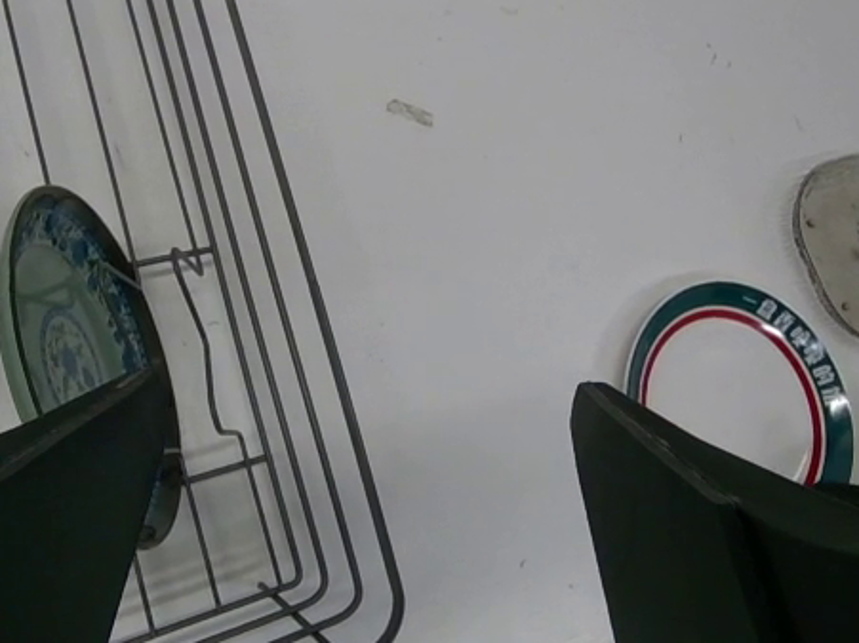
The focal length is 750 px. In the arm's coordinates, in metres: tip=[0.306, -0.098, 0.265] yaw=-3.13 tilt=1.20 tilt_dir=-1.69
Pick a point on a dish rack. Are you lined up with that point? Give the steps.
Dish rack: pixel (18, 25)
Spot straight below the gripper: (227, 477)
Offset right in the picture ≈ -0.130 m
Offset up in the picture ≈ 0.234 m
Picture right, in the arm's axes = (cos(yaw), sin(yaw)) = (cos(-3.13), sin(-3.13)) = (-1.000, -0.012)
Picture up, in the arm's axes = (-sin(yaw), cos(yaw)) = (0.012, -1.000)
Move = offset right × picture right + offset up × picture up = -0.130 × (-1.000, -0.012) + 0.234 × (0.012, -1.000) = (0.133, -0.232) m
Goal = tip + move = (0.306, -0.098) + (0.133, -0.232) = (0.439, -0.330) m
Length of the move = √(0.133² + (-0.232)²) = 0.267 m
Lined up (within 0.02 m)? 0.267 ≥ 0.02, so no
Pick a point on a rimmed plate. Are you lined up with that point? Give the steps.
Rimmed plate: pixel (724, 362)
Spot straight below the gripper: (227, 477)
Offset right in the picture ≈ 0.315 m
Offset up in the picture ≈ 0.082 m
Picture right, in the arm's axes = (cos(yaw), sin(yaw)) = (cos(-3.13), sin(-3.13)) = (-1.000, -0.012)
Picture up, in the arm's axes = (-sin(yaw), cos(yaw)) = (0.012, -1.000)
Move = offset right × picture right + offset up × picture up = 0.315 × (-1.000, -0.012) + 0.082 × (0.012, -1.000) = (-0.314, -0.086) m
Goal = tip + move = (0.306, -0.098) + (-0.314, -0.086) = (-0.008, -0.184) m
Length of the move = √((-0.314)² + (-0.086)²) = 0.326 m
Lined up (within 0.02 m)? 0.326 ≥ 0.02, so no
